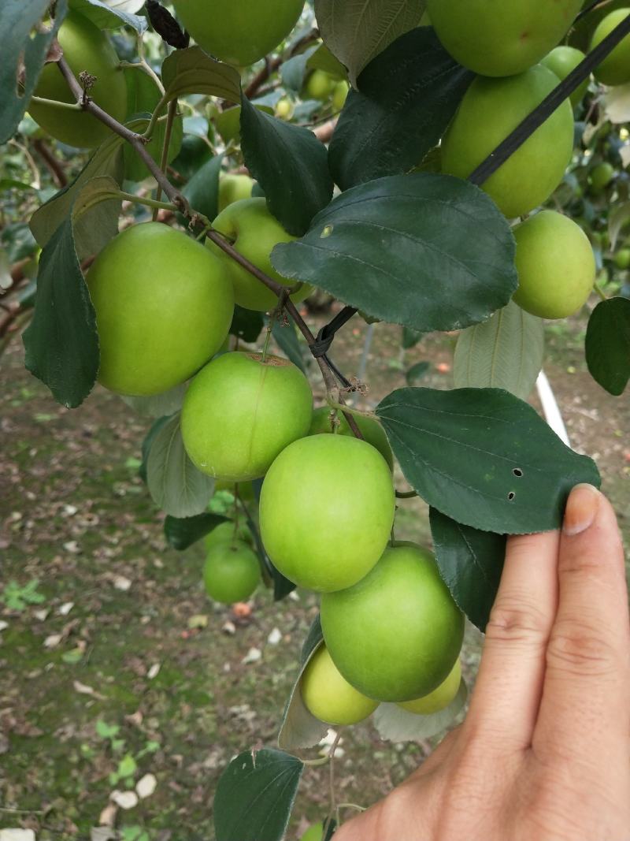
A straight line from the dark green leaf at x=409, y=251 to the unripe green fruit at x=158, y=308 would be 8.0 cm long.
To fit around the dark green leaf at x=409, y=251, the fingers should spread 4.4 cm.
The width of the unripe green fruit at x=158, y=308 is 4.5 cm.
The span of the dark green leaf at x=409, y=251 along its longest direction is 6.9 cm.
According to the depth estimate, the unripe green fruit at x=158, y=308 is 28.2 cm from the camera.
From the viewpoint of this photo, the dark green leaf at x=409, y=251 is 26.6 cm away.
